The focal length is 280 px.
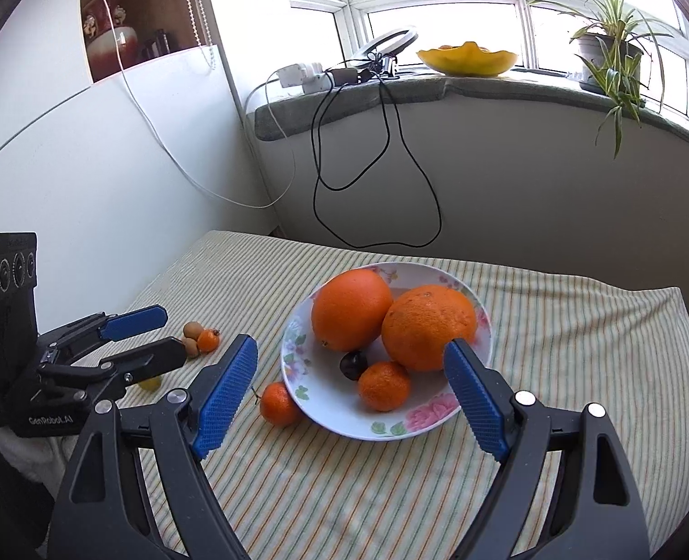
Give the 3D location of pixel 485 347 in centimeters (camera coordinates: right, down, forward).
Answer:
(10.8, 5.3, 19.3)

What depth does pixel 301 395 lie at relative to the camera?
0.20m

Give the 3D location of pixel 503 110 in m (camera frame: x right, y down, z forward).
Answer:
(0.241, -0.254, 0.318)

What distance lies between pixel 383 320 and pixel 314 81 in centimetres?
50.9

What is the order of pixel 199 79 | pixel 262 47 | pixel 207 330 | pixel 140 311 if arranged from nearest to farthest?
pixel 140 311
pixel 207 330
pixel 199 79
pixel 262 47

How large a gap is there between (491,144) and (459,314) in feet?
1.11

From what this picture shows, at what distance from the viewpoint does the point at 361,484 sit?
165 millimetres

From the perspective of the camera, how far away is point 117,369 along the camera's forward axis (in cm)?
10.5

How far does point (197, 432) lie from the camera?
6.2 cm

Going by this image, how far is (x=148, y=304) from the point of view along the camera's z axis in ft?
1.29

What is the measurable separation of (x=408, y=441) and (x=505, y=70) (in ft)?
1.79

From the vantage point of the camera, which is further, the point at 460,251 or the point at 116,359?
the point at 460,251

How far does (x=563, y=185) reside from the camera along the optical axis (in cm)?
34.0

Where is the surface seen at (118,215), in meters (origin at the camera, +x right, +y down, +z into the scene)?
(-0.404, -0.109, 0.370)

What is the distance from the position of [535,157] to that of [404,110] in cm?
23.1

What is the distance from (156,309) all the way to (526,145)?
0.51 m

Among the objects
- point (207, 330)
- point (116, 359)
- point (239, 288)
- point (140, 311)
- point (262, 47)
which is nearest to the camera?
point (116, 359)

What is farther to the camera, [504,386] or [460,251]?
[460,251]

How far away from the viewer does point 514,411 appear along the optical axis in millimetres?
66

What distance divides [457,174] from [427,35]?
891mm

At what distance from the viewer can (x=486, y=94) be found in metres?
0.31

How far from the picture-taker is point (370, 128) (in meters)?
0.44

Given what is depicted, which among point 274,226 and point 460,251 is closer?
point 460,251
